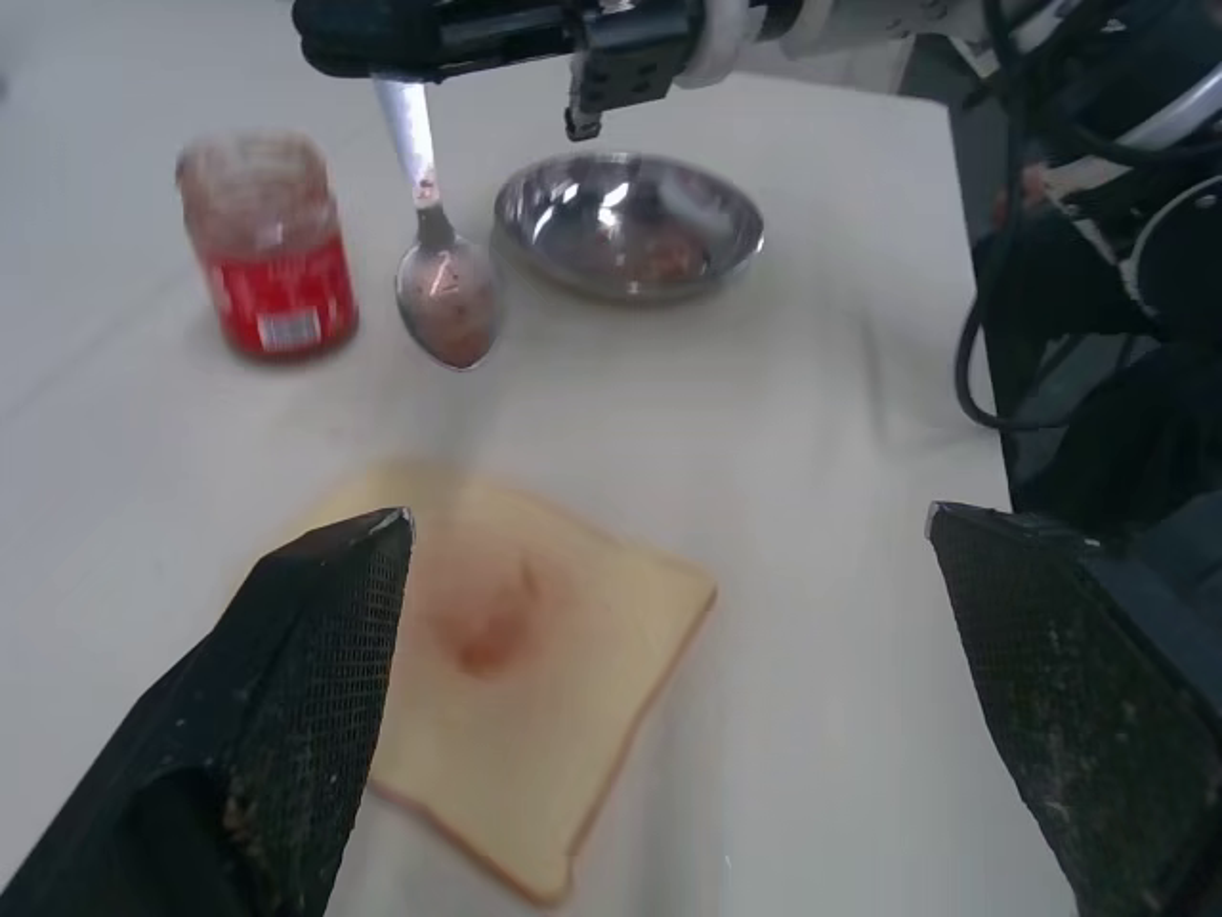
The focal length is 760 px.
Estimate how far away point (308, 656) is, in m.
0.068
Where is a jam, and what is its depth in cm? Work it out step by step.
Pixel: (270, 251)
Endpoints: (244, 134), (289, 359)
Size in the image = √((289 − 244)² + (359 − 134)²) = 229 px
Physical size ≈ 8.9 cm
Depth = focal length × physical size / size in the image = 760 × 8.9 / 229 = 29.5 cm
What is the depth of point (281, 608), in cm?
6.8
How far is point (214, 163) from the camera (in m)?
0.274
